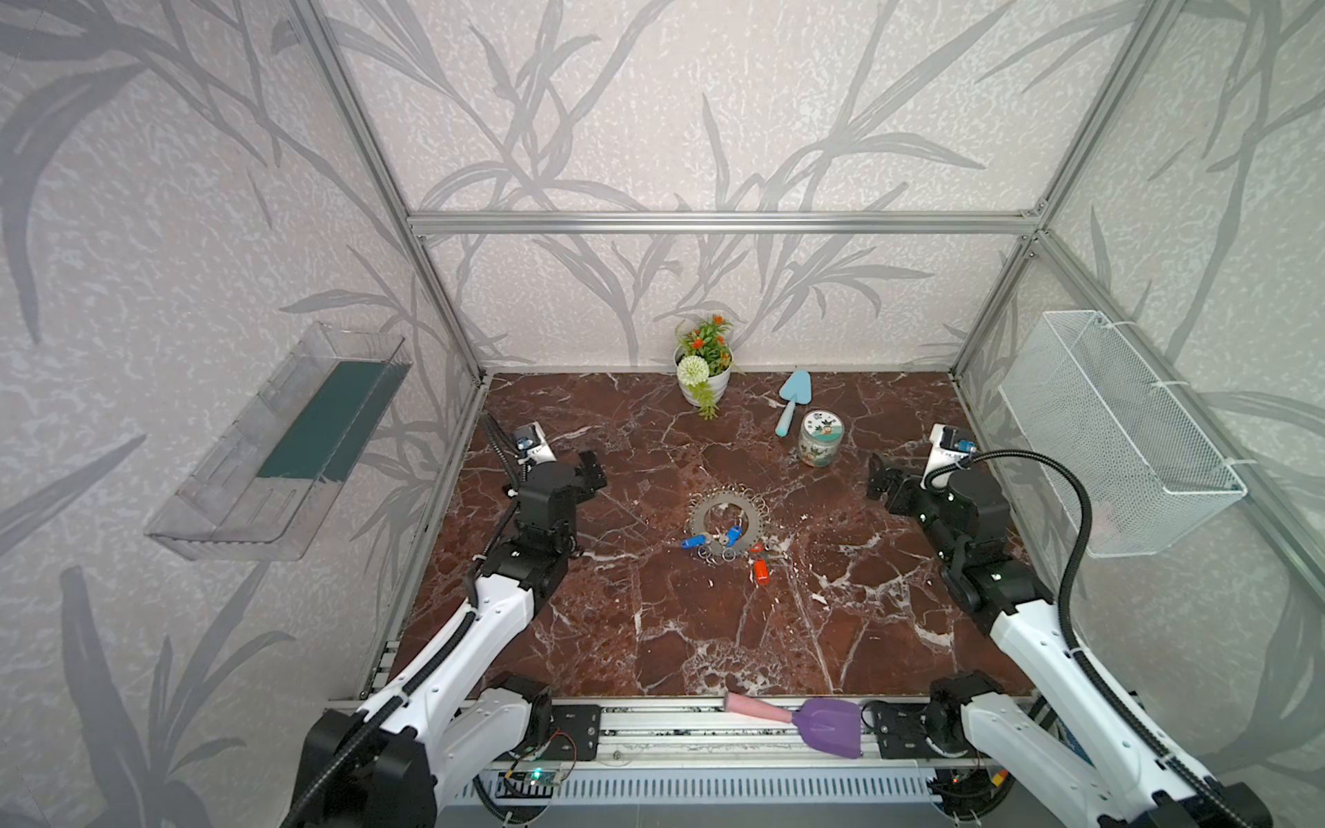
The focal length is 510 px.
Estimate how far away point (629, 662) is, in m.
0.822
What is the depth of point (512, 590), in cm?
55.4
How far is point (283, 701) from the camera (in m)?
0.702
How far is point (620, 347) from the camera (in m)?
1.241
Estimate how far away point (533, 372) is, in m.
1.252
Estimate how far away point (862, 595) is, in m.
0.892
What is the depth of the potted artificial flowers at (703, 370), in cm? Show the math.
Actual size ~ 20.4 cm
Edge pixels: (703, 323), (703, 418)
Size in pixels = 418 - 323 = 95 px
Depth = focal length * actual size / size in pixels = 510 * 20.4 / 95 = 109.5 cm
